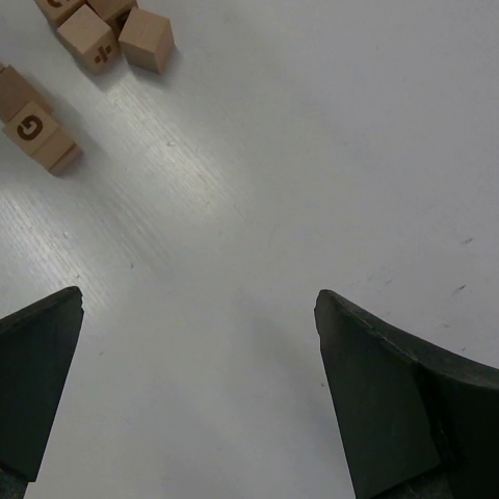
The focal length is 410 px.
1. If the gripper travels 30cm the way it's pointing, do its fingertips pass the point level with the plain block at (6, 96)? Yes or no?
Yes.
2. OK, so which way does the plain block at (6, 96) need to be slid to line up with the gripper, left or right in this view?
Right.
